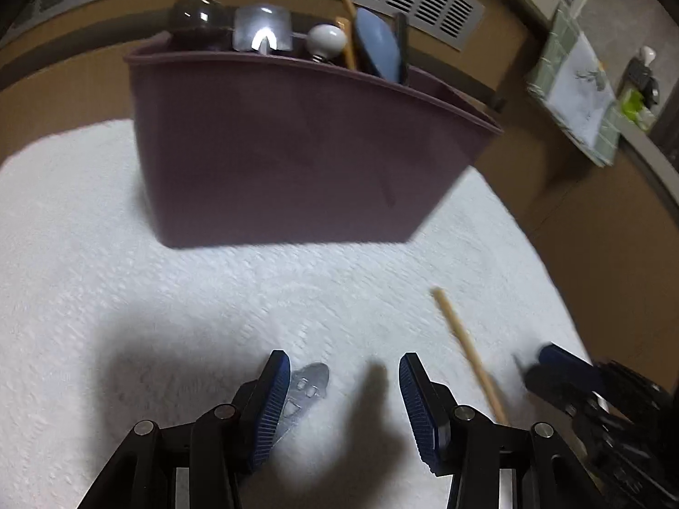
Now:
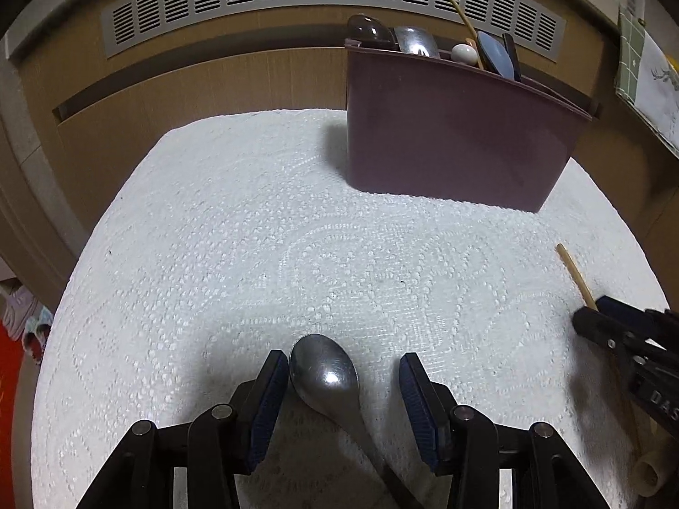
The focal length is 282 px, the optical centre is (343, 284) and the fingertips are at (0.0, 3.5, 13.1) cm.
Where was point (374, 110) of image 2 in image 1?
[172, 142]
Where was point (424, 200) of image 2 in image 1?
[251, 252]
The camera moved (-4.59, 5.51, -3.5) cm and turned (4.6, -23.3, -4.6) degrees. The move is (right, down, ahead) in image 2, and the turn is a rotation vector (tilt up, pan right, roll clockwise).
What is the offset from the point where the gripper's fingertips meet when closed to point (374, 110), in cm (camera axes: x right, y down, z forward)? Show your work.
Match in image 1: (172, 142)
Lens distortion: too large to triangulate
Estimated depth ≈ 14.5 cm
Right of the camera ≈ 1.9 cm
Down from the camera ≈ -10.4 cm
From the fingertips = (right, down, depth) - fingertips = (1.9, -10.4, 14.5) - (0.0, 3.5, 13.1) = (1.9, -13.9, 1.4) cm
Between the fingers? no
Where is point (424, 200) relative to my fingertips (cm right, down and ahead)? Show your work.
Match in image 1: (251, 252)
Lens distortion: small
With the camera's turn undone = (251, 252) rotated by (-4.6, 23.3, 4.6) degrees = (371, 274)
Shift in y = 274 - 200 = 74 px
Pixels from centre = 274 - 284 = -10 px
Depth = (focal length * move down - pixels from centre * move ahead) / shift = (282 * 5.51 - (-10) * (-3.5)) / 74 = (1553.82 - 35) / 74 = 1518.82 / 74 = 20.5 cm
Right of the camera ≈ 6.3 cm
Down from the camera ≈ -6.5 cm
From the fingertips = (right, down, depth) - fingertips = (6.3, -6.5, 20.5) - (0.0, 3.5, 13.1) = (6.3, -10.0, 7.4) cm
Between the fingers? no
